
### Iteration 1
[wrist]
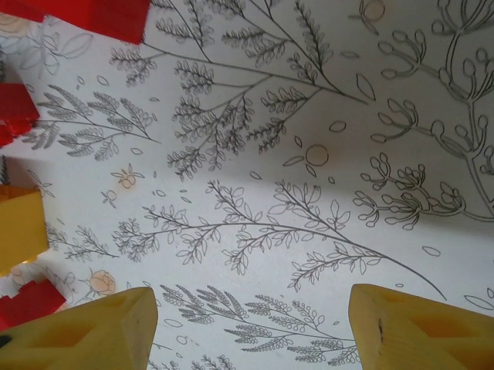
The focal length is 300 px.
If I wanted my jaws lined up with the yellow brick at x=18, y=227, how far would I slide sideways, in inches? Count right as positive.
-5.0

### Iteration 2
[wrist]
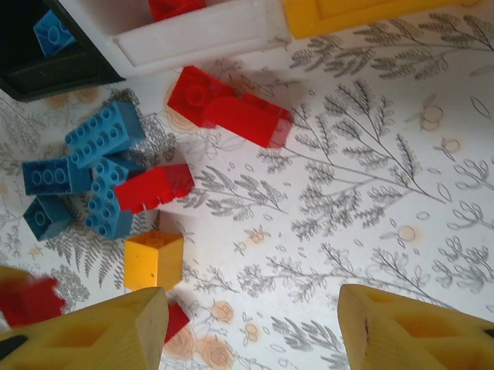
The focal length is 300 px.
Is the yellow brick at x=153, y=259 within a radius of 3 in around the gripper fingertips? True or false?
False.
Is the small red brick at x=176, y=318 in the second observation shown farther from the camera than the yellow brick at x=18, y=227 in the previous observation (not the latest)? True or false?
True.
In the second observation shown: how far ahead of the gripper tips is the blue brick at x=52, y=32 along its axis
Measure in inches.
7.9

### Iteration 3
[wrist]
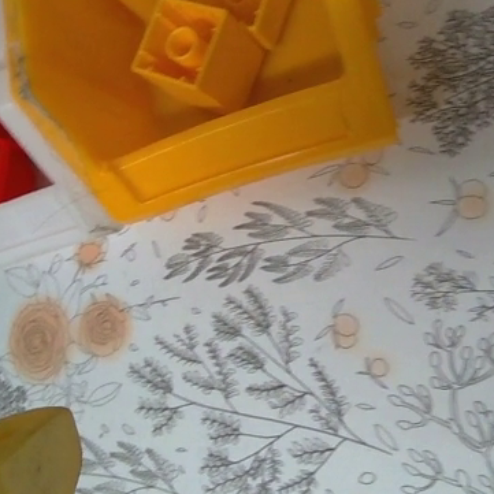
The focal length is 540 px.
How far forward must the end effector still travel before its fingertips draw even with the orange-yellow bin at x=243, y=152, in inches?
4.7
